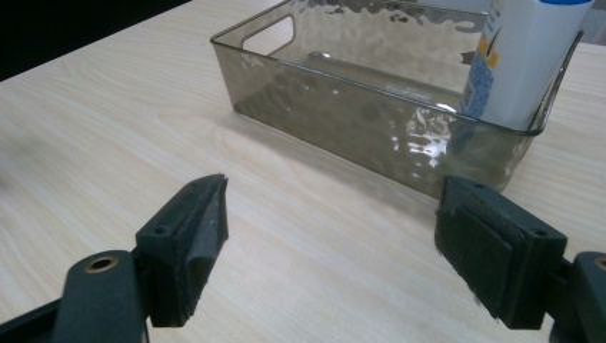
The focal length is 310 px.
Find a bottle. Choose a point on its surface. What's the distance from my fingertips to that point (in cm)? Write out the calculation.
Where the fingertips would meet: at (327, 189), depth ≈ 11.2 cm
Bottle: at (530, 27), depth ≈ 13.4 cm
Forward = object depth - fingertip depth = 13.4 - 11.2 = 2.2 cm
Right of the fingertips ≈ 9.0 cm
Down from the fingertips ≈ -6.9 cm
Distance = √(forward² + right² + down²) = √(2.2² + 9.0² + (-6.9)²) = 11.6 cm
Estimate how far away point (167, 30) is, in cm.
51.8
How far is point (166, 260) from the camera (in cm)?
6.5
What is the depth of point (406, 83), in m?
0.337
